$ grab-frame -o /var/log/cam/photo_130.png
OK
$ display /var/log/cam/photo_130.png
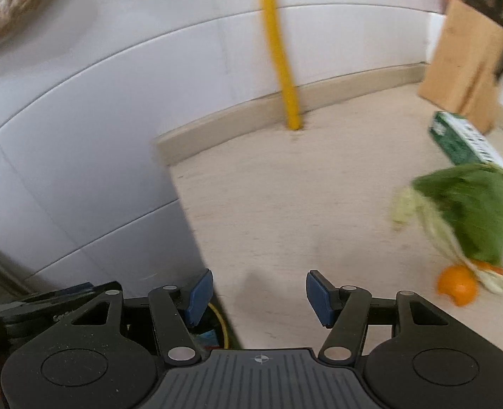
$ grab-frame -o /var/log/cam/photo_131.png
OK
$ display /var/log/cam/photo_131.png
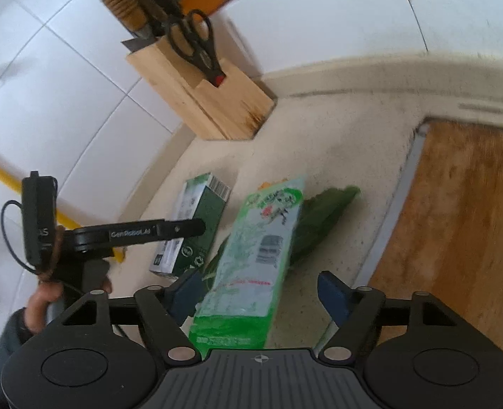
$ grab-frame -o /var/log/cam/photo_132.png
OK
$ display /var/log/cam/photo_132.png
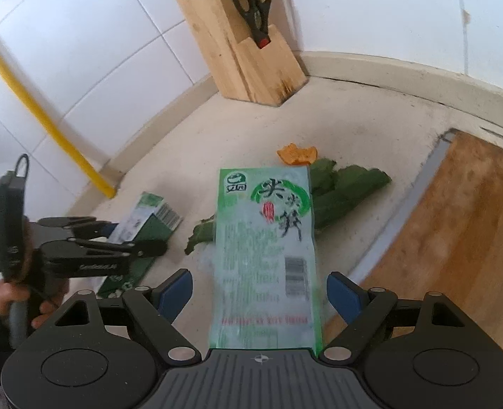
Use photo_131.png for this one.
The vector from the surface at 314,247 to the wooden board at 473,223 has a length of 12.1 cm.
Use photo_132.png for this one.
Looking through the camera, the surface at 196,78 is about 48.3 cm away.
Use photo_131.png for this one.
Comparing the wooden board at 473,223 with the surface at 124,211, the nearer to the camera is the wooden board at 473,223.
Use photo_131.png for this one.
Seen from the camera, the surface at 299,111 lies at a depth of 34.1 cm.
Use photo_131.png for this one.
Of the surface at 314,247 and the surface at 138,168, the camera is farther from the surface at 138,168.
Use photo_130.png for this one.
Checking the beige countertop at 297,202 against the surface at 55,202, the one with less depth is the beige countertop at 297,202.
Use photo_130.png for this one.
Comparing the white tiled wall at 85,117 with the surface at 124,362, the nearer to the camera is the surface at 124,362.
